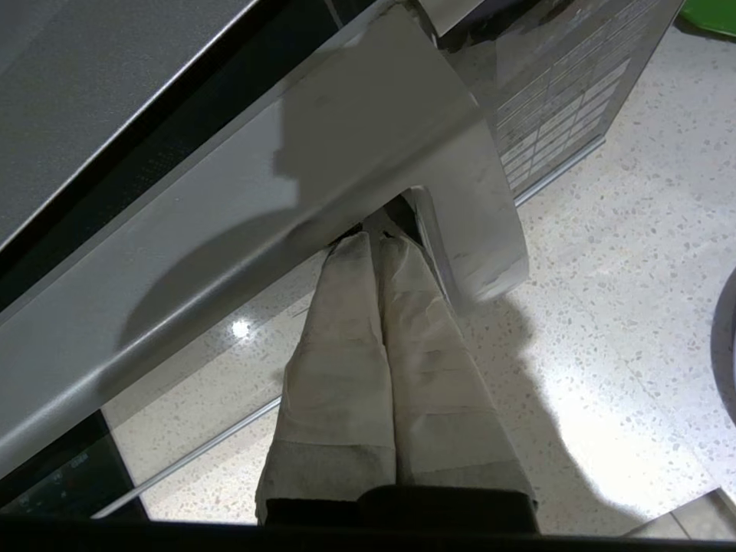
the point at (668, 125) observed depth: 35.4 centimeters.
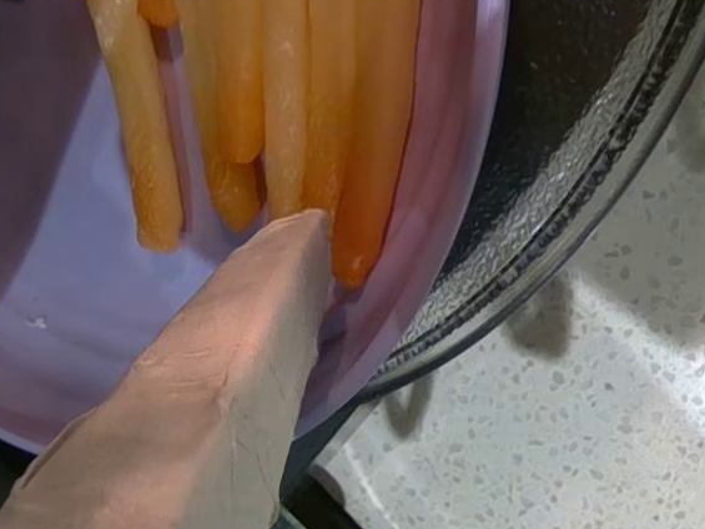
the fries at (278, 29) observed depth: 14.2 centimeters.
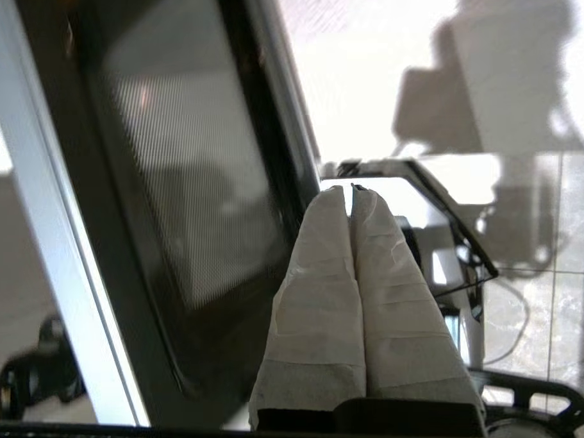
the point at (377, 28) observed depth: 37.9 centimeters.
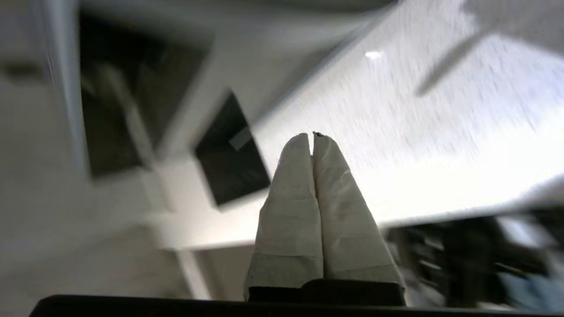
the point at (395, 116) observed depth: 32.2 centimeters.
